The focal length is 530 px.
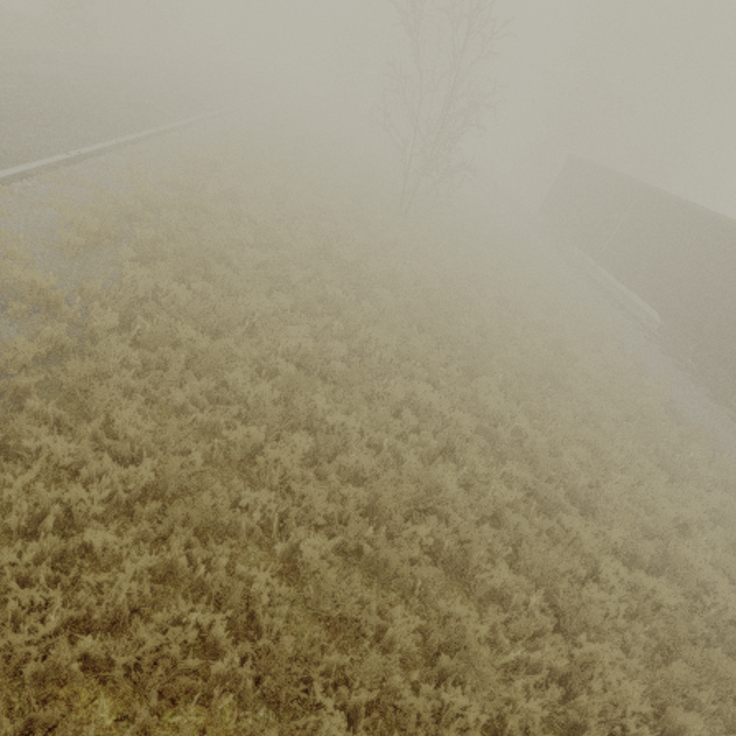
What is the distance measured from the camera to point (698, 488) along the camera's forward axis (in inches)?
488

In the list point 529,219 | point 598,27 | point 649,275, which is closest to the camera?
point 649,275

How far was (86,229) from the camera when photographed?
9931 millimetres

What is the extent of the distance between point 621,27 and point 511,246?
25680 millimetres

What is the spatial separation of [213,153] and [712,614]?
18.3 m

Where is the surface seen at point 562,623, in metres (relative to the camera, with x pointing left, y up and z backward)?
(-2.54, -3.34, -7.13)

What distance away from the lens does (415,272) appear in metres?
17.4

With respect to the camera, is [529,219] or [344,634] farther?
[529,219]

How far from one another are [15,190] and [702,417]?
1876 centimetres

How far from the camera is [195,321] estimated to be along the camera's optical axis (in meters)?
9.33

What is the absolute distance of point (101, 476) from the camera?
20.0ft

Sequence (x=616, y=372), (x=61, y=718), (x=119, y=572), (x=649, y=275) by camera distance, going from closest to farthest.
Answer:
(x=61, y=718)
(x=119, y=572)
(x=616, y=372)
(x=649, y=275)

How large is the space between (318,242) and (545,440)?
8678 mm

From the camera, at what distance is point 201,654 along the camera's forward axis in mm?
5121

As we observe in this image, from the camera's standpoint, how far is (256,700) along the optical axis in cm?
500

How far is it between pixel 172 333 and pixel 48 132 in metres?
9.52

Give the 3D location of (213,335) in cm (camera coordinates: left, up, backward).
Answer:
(289, 63, -972)

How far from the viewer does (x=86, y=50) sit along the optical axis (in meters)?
27.2

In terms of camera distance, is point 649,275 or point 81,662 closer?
point 81,662

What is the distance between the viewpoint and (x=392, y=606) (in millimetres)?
6483

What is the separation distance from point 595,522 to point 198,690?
7.49 m

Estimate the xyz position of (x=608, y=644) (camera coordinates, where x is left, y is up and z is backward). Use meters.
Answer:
(-2.82, -3.24, -6.41)

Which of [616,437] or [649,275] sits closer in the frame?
[616,437]
